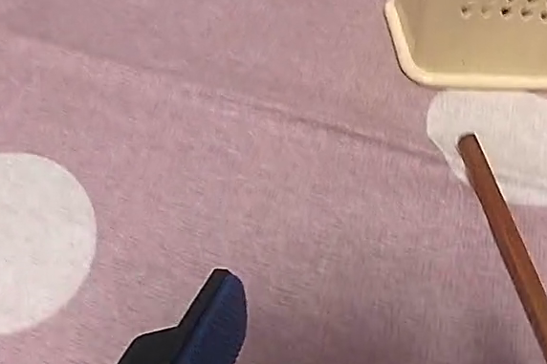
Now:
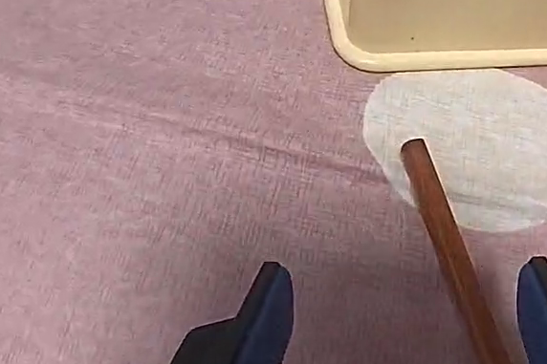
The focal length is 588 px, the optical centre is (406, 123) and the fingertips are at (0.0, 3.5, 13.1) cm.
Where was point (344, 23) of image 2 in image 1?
[409, 50]
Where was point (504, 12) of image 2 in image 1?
[533, 47]
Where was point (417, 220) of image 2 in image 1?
[471, 192]
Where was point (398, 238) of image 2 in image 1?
[457, 204]
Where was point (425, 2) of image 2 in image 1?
[475, 34]
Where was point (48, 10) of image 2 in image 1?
[161, 22]
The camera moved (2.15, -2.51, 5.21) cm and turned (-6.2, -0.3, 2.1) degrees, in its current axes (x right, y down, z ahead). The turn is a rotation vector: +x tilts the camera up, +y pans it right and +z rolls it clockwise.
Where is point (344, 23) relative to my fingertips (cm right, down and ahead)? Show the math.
Same point in image 1: (409, 50)
Lens distortion: small
With the camera's turn undone = (409, 50) rotated by (6.2, 0.3, -2.1) degrees = (408, -16)
Disparity in x = 408 - 344 = 64 px
Pixels from centre = 408 - 406 = 2 px
Depth = (focal length × move right - pixels from centre × move ahead) / disparity = (588 × 2.15 - 2 × 5.21) / 64 = (1264.2 - 10.42) / 64 = 1253.78 / 64 = 19.6 cm
Right of the camera = (x - centre x) × depth / focal length = (344 - 406) × 19.6 / 588 = -2.1 cm
Down from the camera = (y - centre y) × depth / focal length = (23 - 123) × 19.6 / 588 = -3.3 cm
Offset = (right, down, depth) - fingertips = (-2.1, -3.3, 19.6) - (0.0, 3.5, 13.1) = (-2.1, -6.8, 6.5) cm
Is that point where the fingertips would close? no
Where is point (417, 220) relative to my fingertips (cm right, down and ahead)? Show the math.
Same point in image 1: (471, 192)
Lens distortion: small
With the camera's turn undone = (471, 192) rotated by (6.2, 0.3, -2.1) degrees = (475, 126)
Disparity in y = 126 - 220 = -94 px
Pixels from centre = 126 - 123 = 3 px
Depth = (focal length × move down - pixels from centre × move ahead) / disparity = (588 × (-2.51) - 3 × 5.21) / (-94) = (-1475.88 - 15.63) / (-94) = -1491.51 / (-94) = 15.9 cm
Right of the camera = (x - centre x) × depth / focal length = (417 - 406) × 15.9 / 588 = 0.3 cm
Down from the camera = (y - centre y) × depth / focal length = (220 - 123) × 15.9 / 588 = 2.6 cm
Offset = (right, down, depth) - fingertips = (0.3, 2.6, 15.9) - (0.0, 3.5, 13.1) = (0.3, -0.9, 2.8) cm
Is that point where the fingertips would close? no
